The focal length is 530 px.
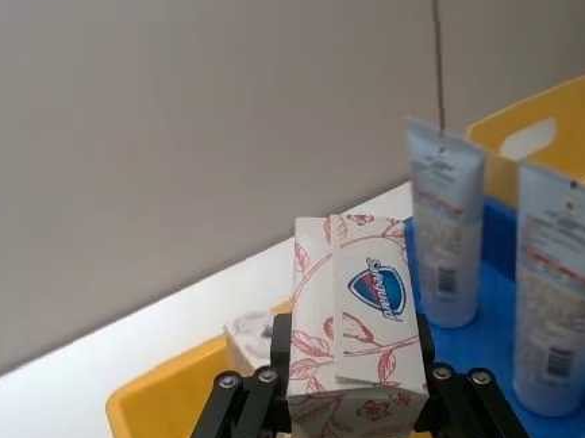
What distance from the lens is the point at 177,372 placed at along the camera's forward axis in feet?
1.211

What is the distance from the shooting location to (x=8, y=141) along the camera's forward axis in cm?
42.1

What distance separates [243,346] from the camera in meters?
0.323

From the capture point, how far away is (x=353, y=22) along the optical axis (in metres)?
0.540

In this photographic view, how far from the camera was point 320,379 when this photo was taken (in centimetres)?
14.0

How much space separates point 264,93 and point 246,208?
0.119 m

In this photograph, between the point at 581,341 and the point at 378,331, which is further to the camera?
the point at 581,341

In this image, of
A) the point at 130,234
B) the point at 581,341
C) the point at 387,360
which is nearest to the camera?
the point at 387,360

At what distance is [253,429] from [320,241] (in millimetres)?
59

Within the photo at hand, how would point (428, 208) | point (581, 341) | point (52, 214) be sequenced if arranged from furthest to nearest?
point (52, 214), point (428, 208), point (581, 341)

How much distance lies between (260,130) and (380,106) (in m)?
0.153

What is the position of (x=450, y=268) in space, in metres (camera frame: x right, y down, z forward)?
(0.120, 0.037, 0.393)

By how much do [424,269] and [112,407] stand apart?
0.249 metres

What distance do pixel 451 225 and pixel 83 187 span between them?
30.6 centimetres

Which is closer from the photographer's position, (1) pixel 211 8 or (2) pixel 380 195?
(1) pixel 211 8

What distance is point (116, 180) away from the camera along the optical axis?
47.9 cm

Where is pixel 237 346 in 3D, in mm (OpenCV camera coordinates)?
(-34, 79, 328)

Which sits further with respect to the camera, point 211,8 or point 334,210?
point 334,210

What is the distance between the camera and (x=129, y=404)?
1.176 ft

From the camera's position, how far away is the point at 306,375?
0.463 ft

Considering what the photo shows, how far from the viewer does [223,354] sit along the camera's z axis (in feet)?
1.244

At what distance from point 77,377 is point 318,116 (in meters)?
0.341

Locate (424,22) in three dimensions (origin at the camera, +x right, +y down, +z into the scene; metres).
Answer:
(0.145, -0.214, 0.587)
